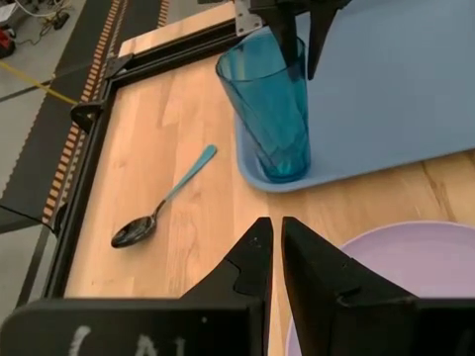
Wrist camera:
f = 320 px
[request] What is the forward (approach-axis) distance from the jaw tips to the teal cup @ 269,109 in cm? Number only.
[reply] 22.0
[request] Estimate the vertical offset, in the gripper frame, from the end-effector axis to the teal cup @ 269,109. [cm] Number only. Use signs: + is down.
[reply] -1.5
